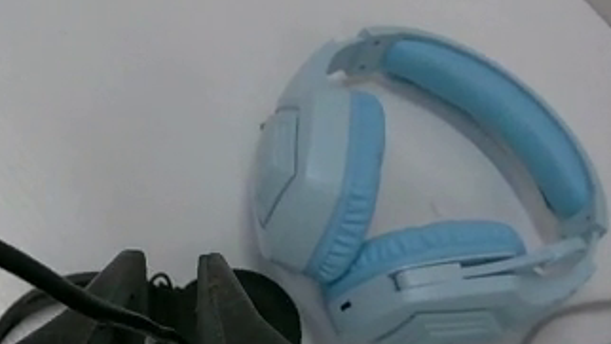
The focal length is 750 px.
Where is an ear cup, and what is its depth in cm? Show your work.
Position in the image: (454, 240)
Edges: (350, 266), (515, 230)
Size in pixels = √((515 - 350)² + (266 - 230)²) = 169 px
Actual size ≈ 8.7 cm
Distance from the camera = focal length · actual size / size in pixels = 750 · 8.7 / 169 = 38.6 cm
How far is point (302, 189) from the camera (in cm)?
36.3
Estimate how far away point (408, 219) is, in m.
0.473
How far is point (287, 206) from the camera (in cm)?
37.0
